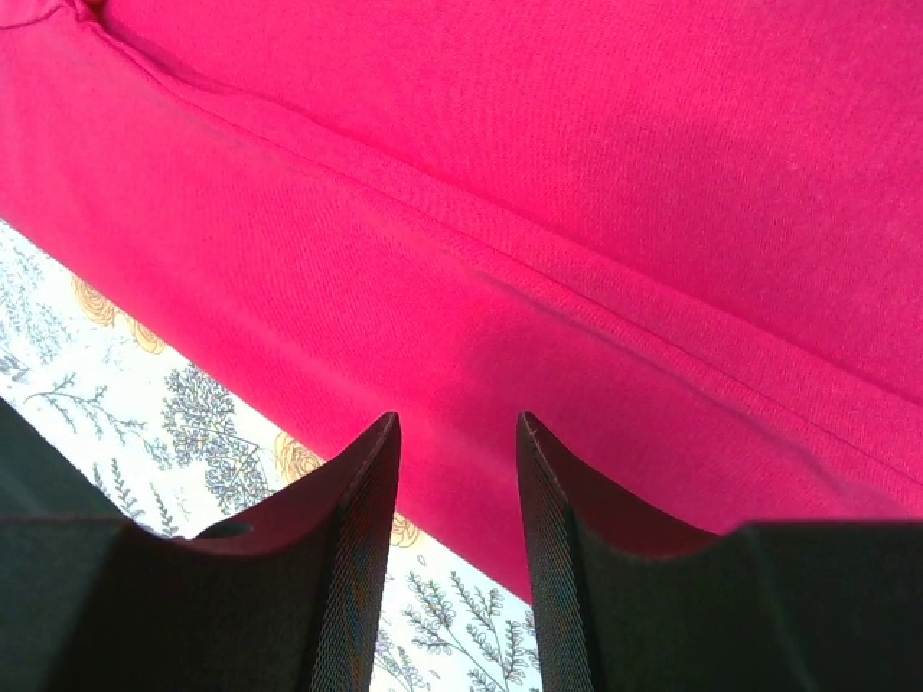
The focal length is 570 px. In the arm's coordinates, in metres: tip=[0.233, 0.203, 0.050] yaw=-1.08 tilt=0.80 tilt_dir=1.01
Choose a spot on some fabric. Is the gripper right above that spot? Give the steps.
Fabric: pixel (629, 219)
Where the gripper would land: (510, 392)
Gap right in the picture ≈ 0.034 m
Gap up in the picture ≈ 0.053 m
Picture right, in the arm's axes = (cos(yaw), sin(yaw)) = (cos(-1.08), sin(-1.08)) = (0.471, -0.882)
Picture up, in the arm's axes = (-sin(yaw), cos(yaw)) = (0.882, 0.471)
Move = gap right × picture right + gap up × picture up = 0.034 × (0.471, -0.882) + 0.053 × (0.882, 0.471) = (0.063, -0.005) m
Goal = tip + move = (0.233, 0.203) + (0.063, -0.005) = (0.296, 0.198) m
Distance to move = √(0.063² + (-0.005)²) = 0.063 m
Lined up (within 0.02 m)? 0.063 ≥ 0.02, so no
